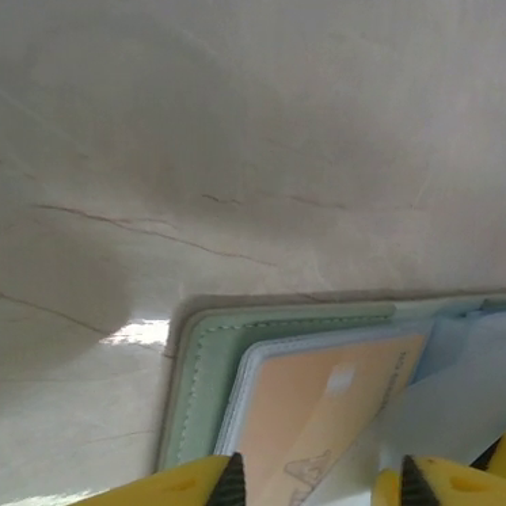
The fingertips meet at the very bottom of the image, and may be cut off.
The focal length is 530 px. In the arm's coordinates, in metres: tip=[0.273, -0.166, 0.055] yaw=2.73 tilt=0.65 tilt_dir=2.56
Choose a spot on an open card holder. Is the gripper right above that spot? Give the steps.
Open card holder: pixel (194, 377)
Going straight down, the gripper lands at: (227, 378)
Offset right in the image ≈ -0.007 m
Offset up in the image ≈ 0.002 m
Image right, in the arm's axes = (cos(yaw), sin(yaw)) = (cos(2.73), sin(2.73)) = (-0.916, 0.400)
Image up, in the arm's axes = (-sin(yaw), cos(yaw)) = (-0.400, -0.916)
Move = offset right × image right + offset up × image up = -0.007 × (-0.916, 0.400) + 0.002 × (-0.400, -0.916) = (0.006, -0.005) m
New position = tip + move = (0.273, -0.166) + (0.006, -0.005) = (0.279, -0.171) m
Length of the move = √(0.006² + (-0.005)²) = 0.008 m
Lined up (within 0.02 m)? 0.008 < 0.02, so yes
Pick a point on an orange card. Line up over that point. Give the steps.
Orange card: pixel (301, 430)
Going straight down, the gripper lands at: (227, 378)
Offset right in the image ≈ 0.017 m
Offset up in the image ≈ -0.025 m
Image right, in the arm's axes = (cos(yaw), sin(yaw)) = (cos(2.73), sin(2.73)) = (-0.916, 0.400)
Image up, in the arm's axes = (-sin(yaw), cos(yaw)) = (-0.400, -0.916)
Move = offset right × image right + offset up × image up = 0.017 × (-0.916, 0.400) + (-0.025) × (-0.400, -0.916) = (-0.006, 0.030) m
New position = tip + move = (0.273, -0.166) + (-0.006, 0.030) = (0.267, -0.136) m
Length of the move = √((-0.006)² + 0.030²) = 0.031 m
Lined up to begin with (within 0.02 m)? 0.031 ≥ 0.02, so no
